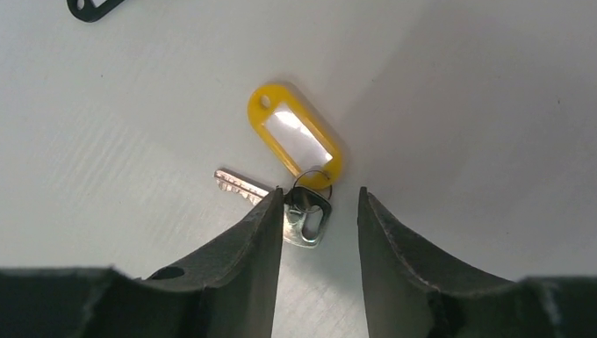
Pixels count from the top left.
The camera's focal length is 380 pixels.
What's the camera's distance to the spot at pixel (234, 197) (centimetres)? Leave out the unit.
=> 16.7
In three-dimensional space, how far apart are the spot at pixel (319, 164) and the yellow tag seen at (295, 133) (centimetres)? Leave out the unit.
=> 1.6
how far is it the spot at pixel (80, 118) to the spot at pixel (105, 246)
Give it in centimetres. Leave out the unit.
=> 6.2
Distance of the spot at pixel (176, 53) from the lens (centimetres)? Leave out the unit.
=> 16.8
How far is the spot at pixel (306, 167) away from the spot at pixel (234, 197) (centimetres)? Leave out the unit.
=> 3.5
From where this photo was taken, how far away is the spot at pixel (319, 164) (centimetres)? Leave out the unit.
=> 15.5
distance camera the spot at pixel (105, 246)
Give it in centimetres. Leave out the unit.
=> 18.6
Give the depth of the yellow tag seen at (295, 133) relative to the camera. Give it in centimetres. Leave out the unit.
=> 15.6
